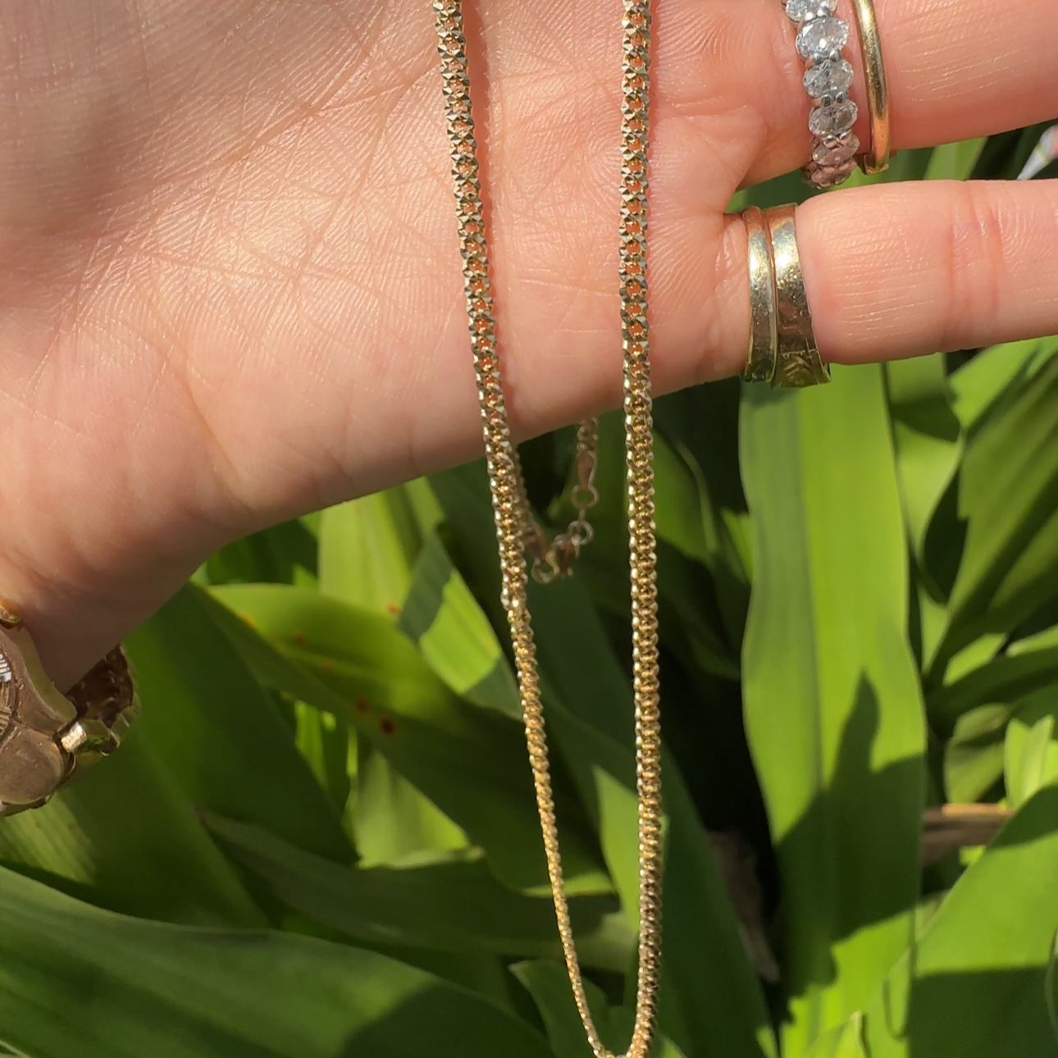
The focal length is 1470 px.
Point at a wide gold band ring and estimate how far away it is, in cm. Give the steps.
Position in the image: (779, 305)
Edge pixels: (766, 210), (789, 387)
Size in the image = √((789 − 766)² + (387 − 210)²) = 178 px
Actual size ≈ 2.0 cm
Depth = focal length × actual size / size in the image = 1470 × 2.0 / 178 = 16.5 cm
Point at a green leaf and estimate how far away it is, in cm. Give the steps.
Position in the image: (832, 689)
Edge pixels: (821, 387), (847, 1017)
Size in the image = √((847 − 821)² + (1017 − 387)²) = 631 px
Actual size ≈ 8.6 cm
Depth = focal length × actual size / size in the image = 1470 × 8.6 / 631 = 20.0 cm
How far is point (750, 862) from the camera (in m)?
0.228
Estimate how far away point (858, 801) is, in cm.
19.6
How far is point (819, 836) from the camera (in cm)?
19.7
